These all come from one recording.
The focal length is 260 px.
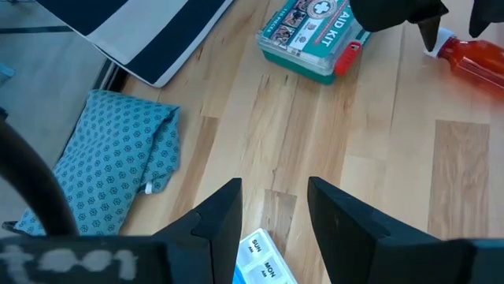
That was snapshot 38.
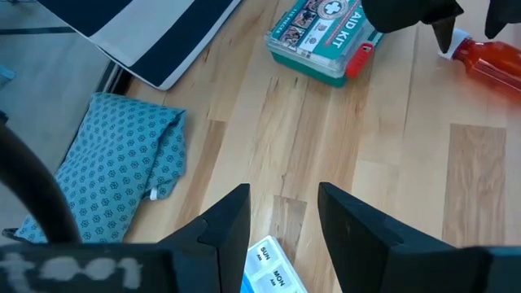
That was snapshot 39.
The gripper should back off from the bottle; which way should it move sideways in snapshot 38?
Left
